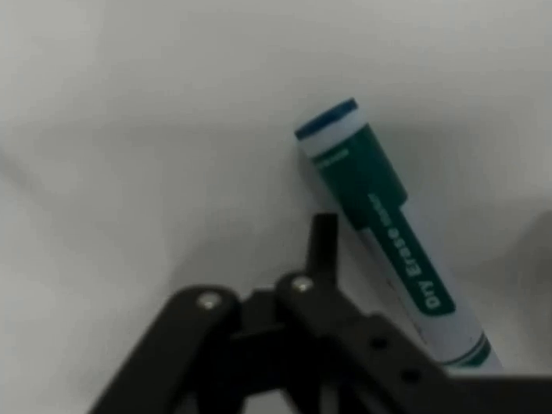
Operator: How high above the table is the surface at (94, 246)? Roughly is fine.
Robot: Its height is 0 centimeters.
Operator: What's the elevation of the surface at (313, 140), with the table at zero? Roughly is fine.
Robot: It's 2 centimeters up.
